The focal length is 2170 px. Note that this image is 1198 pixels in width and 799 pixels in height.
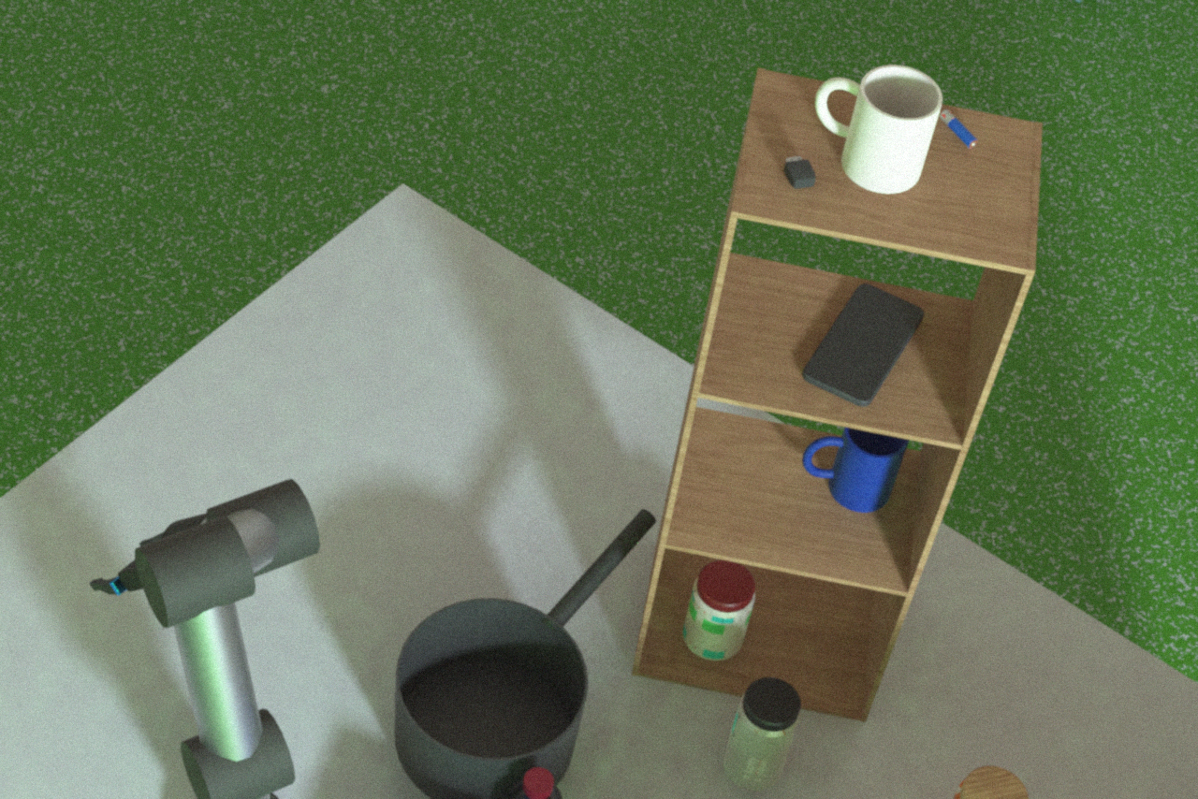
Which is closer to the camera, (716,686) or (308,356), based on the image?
(716,686)

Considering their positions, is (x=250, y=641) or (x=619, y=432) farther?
(x=619, y=432)

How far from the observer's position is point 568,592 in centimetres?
232.1

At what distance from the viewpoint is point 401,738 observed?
2.263 meters

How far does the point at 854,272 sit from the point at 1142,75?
861 mm

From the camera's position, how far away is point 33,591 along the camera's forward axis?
2.390 metres

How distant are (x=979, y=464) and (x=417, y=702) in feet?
4.808

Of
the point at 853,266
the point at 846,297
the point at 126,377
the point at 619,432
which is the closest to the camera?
the point at 846,297

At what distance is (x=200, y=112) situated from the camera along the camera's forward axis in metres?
3.882

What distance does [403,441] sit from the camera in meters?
2.585

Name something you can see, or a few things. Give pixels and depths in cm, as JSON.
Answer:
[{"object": "phone", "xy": [863, 344], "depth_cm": 209.1}, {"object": "battery", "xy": [958, 128], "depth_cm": 194.5}]

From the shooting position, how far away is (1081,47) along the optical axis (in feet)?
14.022

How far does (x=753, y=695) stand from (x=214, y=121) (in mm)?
2005

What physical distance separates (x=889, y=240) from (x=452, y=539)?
82.2cm

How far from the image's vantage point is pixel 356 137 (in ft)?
12.745

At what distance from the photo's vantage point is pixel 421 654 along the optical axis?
232.2cm

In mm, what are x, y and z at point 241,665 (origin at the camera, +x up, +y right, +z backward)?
(-249, -334, -2024)

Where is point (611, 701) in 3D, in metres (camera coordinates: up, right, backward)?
(-0.331, 0.014, -2.379)
